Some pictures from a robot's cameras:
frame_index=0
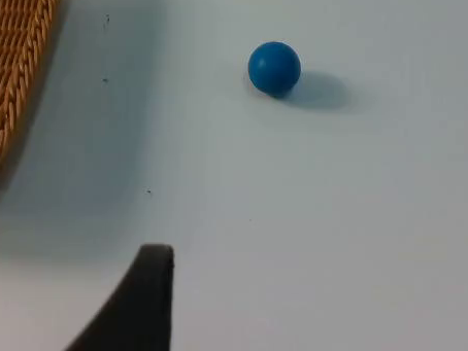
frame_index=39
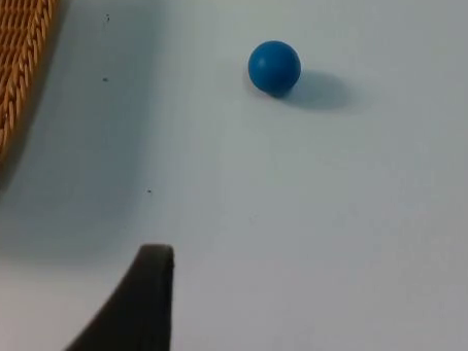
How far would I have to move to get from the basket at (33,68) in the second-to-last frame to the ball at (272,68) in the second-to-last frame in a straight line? 17.7 cm
